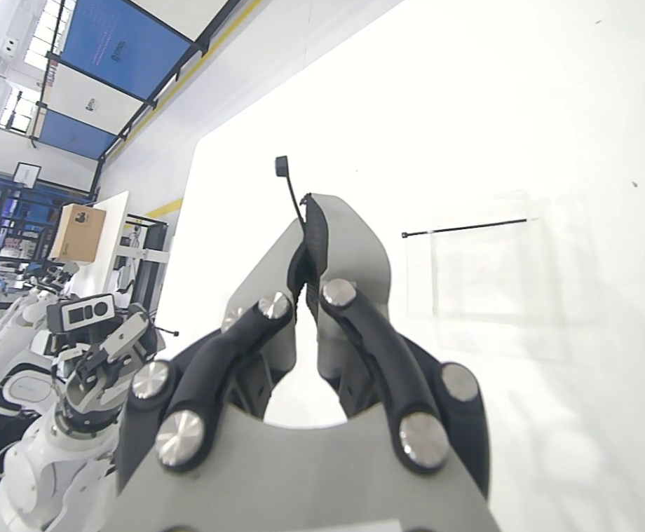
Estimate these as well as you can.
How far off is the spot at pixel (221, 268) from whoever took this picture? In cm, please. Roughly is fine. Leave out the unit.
57
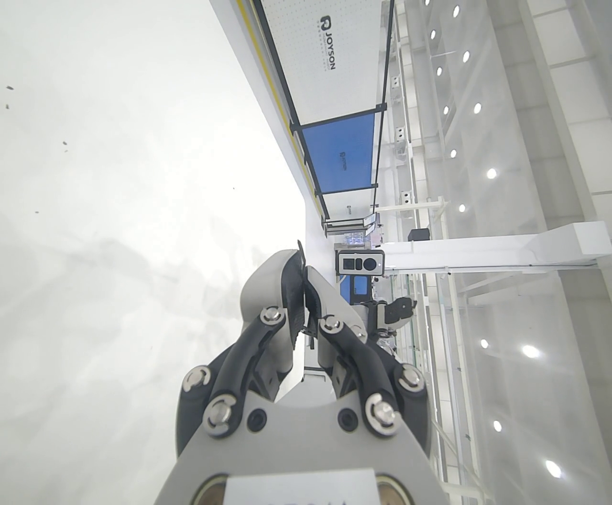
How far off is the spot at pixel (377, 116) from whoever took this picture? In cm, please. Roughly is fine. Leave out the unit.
216
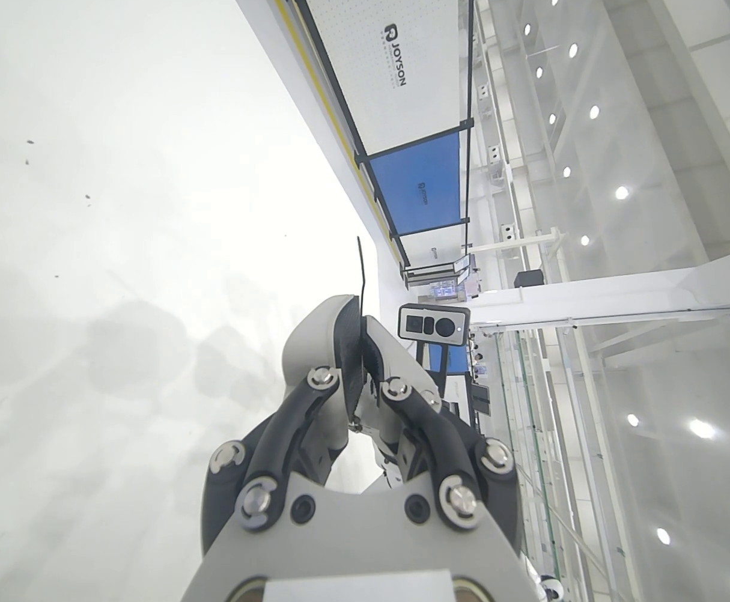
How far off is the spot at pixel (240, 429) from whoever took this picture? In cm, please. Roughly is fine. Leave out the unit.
23
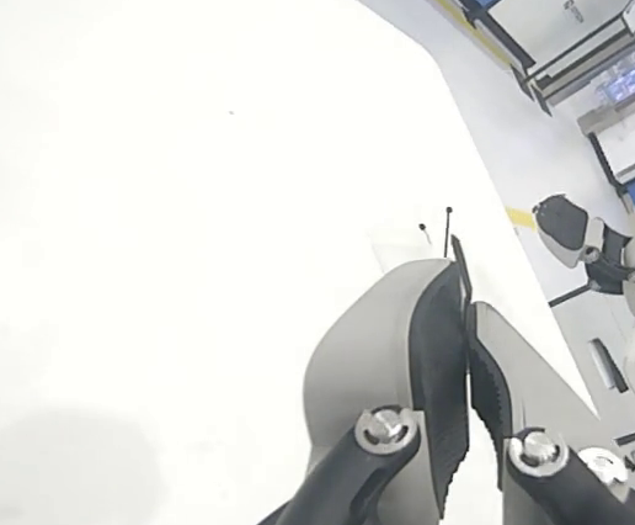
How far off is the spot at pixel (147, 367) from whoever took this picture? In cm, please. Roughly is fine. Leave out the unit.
26
